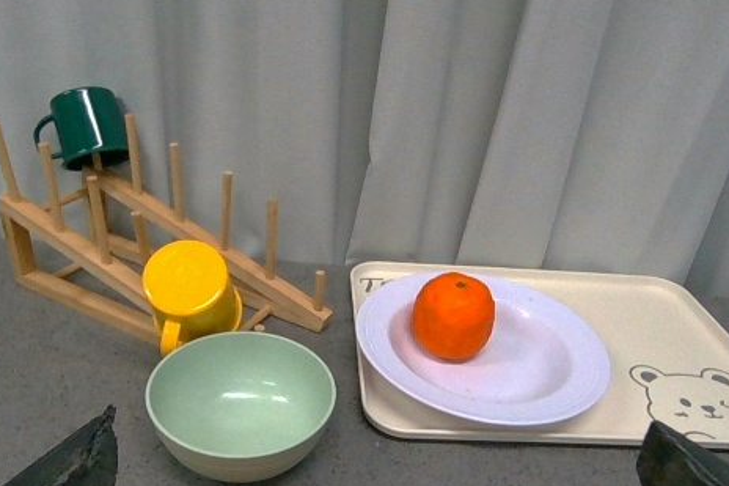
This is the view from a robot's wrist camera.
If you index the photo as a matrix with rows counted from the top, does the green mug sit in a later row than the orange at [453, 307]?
No

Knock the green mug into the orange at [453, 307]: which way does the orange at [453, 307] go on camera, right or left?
Right

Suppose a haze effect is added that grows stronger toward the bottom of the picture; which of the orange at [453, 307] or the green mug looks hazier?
The orange

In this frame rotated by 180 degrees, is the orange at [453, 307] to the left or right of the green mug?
Left

